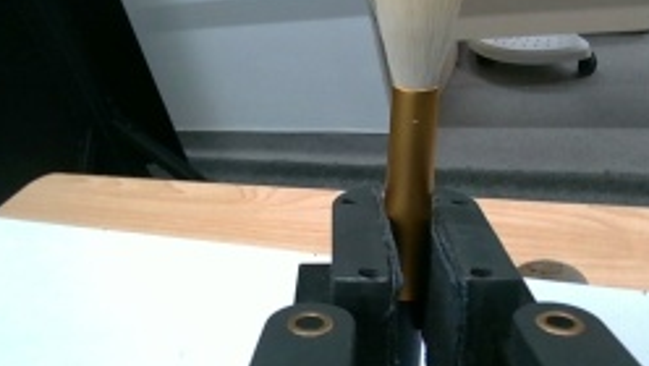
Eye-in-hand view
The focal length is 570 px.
depth from camera for the surface at (260, 124)

approximately 169.6 cm

If you measured from the camera, would the brush at (412, 82) or the surface at (69, 283) be closer?

the brush at (412, 82)

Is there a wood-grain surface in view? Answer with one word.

Yes

Which of the surface at (561, 186) and the surface at (281, 43) is at the greater distance from the camera?

the surface at (281, 43)

From the camera's viewpoint, is the surface at (56, 262) closer in than the surface at (378, 333)? Return a boolean.

false

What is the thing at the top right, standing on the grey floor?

It is a pale base with a dark caster wheel, probably part of a piece of furniture.

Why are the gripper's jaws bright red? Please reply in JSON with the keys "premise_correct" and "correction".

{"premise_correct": false, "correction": "The gripper's jaws are black, not bright red."}

